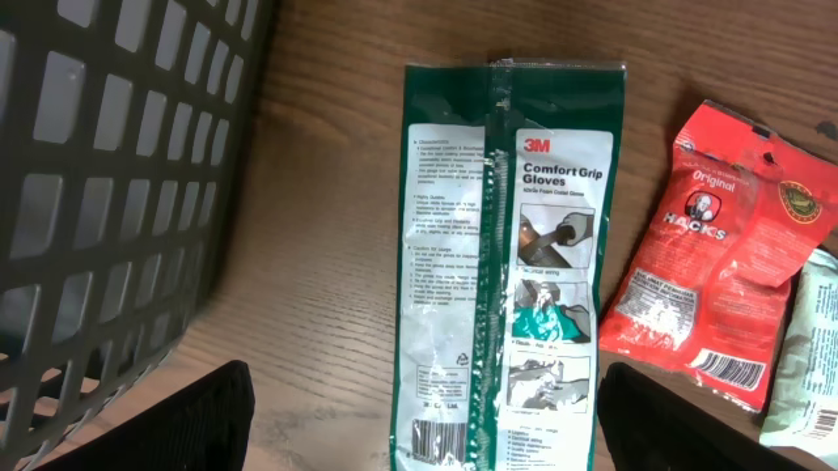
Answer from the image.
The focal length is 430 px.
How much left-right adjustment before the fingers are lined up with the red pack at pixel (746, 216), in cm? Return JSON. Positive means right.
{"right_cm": 18.7}
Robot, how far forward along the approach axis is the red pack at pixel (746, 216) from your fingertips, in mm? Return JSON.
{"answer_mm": 151}
